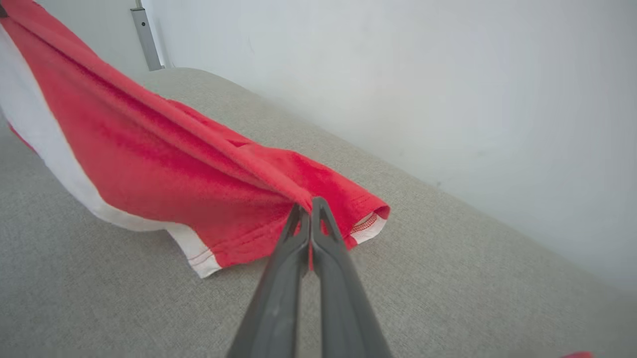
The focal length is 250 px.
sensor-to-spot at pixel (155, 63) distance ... 0.905 metres.
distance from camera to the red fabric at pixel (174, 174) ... 0.139 metres.
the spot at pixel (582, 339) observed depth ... 0.185 metres.
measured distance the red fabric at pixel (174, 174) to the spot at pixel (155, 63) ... 1.026 metres.
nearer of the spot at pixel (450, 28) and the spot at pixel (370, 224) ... The spot at pixel (370, 224).
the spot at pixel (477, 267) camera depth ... 0.223 metres.
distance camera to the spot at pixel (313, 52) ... 0.503 metres.
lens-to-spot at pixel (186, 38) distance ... 0.761 metres.
